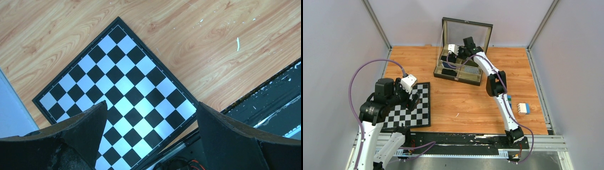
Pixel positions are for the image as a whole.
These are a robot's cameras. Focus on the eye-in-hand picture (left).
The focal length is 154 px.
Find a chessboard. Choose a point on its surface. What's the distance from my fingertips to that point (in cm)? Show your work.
Where the fingertips would meet: at (152, 104), depth ≈ 14.9 cm
Chessboard: at (121, 81), depth ≈ 37.7 cm
Forward = object depth - fingertip depth = 37.7 - 14.9 = 22.8 cm
Right of the fingertips ≈ -7.7 cm
Down from the fingertips ≈ -2.9 cm
Straight-line distance = √(forward² + right² + down²) = √(22.8² + (-7.7)² + (-2.9)²) = 24.2 cm
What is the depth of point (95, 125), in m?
0.116
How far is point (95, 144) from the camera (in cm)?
11.7
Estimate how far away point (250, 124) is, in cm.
36.6
